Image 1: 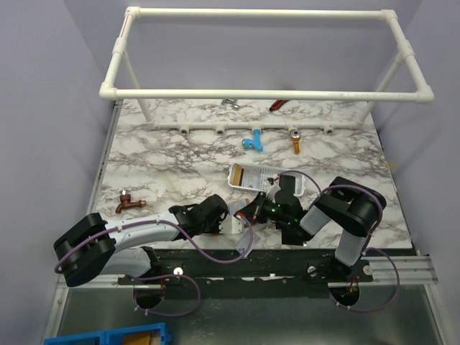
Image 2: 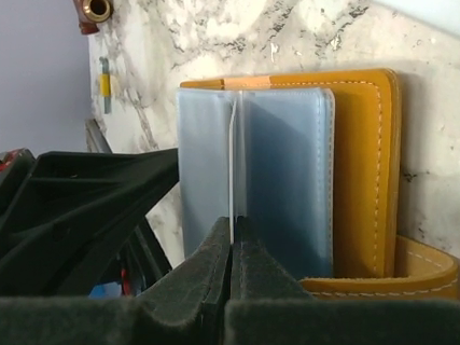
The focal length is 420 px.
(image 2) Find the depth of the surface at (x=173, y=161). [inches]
8.9
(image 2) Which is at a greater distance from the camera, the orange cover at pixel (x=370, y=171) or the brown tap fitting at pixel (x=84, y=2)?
brown tap fitting
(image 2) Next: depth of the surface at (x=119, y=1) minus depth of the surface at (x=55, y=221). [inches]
7.7
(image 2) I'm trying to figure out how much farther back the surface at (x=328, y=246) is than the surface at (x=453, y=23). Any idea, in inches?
2.9
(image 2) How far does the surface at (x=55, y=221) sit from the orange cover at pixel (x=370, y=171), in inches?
5.6
